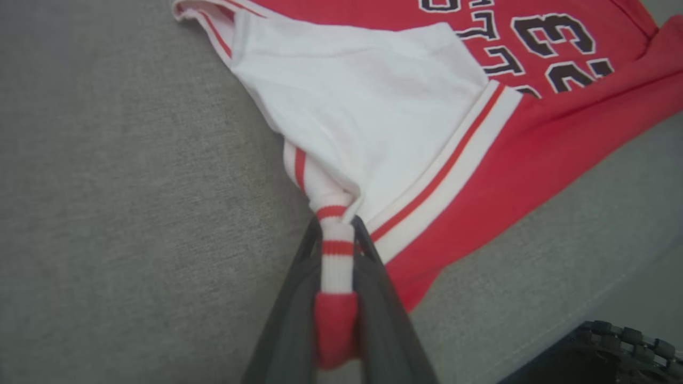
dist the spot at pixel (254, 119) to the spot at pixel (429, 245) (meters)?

~0.10 meters

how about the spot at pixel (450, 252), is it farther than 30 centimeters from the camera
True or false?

False

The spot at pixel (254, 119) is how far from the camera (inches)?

~5 inches

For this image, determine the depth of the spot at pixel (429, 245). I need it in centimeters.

~12 centimeters

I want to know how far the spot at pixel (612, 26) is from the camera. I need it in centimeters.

~21 centimeters

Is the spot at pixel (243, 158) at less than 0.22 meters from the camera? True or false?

True

